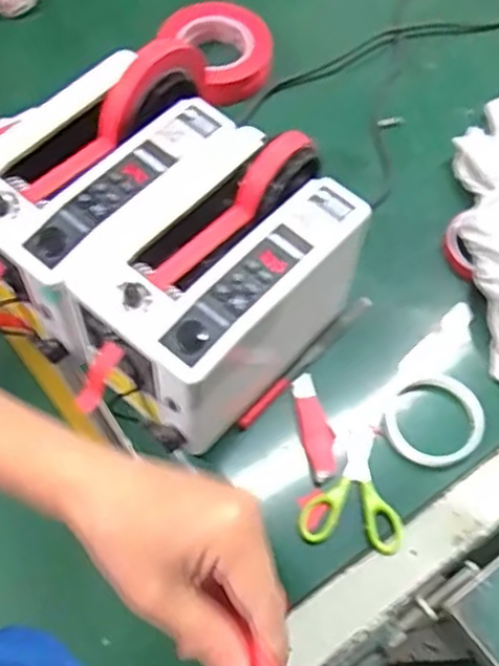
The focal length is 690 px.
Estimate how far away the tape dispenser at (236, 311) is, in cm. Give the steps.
Opposite edges: (109, 392), (335, 180)
Real span ≈ 26.2 cm
Apparent span = √((335 - 109)² + (392 - 180)²) = 310 px
Distance = focal length × real span / apparent span = 690 × 26.2 / 310 = 58.3 cm
